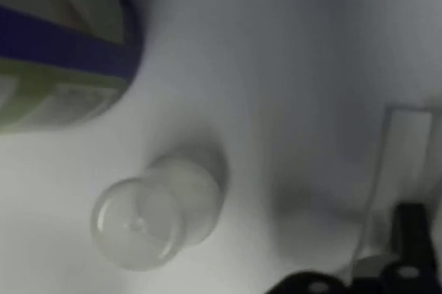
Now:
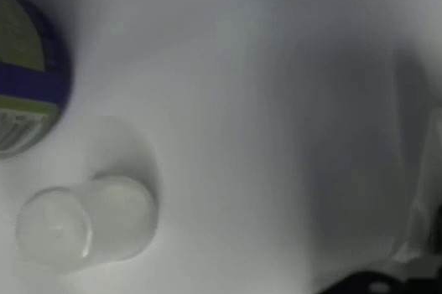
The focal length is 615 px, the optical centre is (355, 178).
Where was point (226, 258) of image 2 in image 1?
[290, 257]
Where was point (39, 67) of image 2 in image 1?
[119, 40]
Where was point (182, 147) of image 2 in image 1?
[256, 138]
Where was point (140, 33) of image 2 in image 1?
[223, 10]
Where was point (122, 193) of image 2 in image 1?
[195, 184]
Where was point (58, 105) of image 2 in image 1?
[126, 80]
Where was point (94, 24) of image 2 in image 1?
out of view
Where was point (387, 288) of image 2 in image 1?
on the gripper
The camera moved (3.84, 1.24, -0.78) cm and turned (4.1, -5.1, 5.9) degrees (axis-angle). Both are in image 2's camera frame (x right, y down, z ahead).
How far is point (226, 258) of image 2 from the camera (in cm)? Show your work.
Match in image 1: (290, 257)
Lens distortion: small
With the camera's turn undone = (290, 257) rotated by (-4.1, 5.1, -5.9) degrees = (355, 305)
Disparity in x = 355 - 226 = 129 px
Pixels from centre = 355 - 355 = 0 px
Depth = (focal length * move right - pixels from centre * move ahead) / disparity = (615 * 3.84 - 0 * (-0.78)) / 129 = (2361.6 - 0) / 129 = 2361.6 / 129 = 18.3 cm
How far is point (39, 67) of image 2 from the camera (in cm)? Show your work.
Match in image 1: (119, 40)
Lens distortion: small
With the camera's turn undone = (119, 40) rotated by (-4.1, 5.1, -5.9) degrees = (172, 110)
Disparity in x = 172 - 39 = 133 px
Pixels from centre = 172 - 355 = -183 px
Depth = (focal length * move right - pixels from centre * move ahead) / disparity = (615 * 3.84 - (-183) * (-0.78)) / 133 = (2361.6 - 142.74) / 133 = 2218.86 / 133 = 16.7 cm
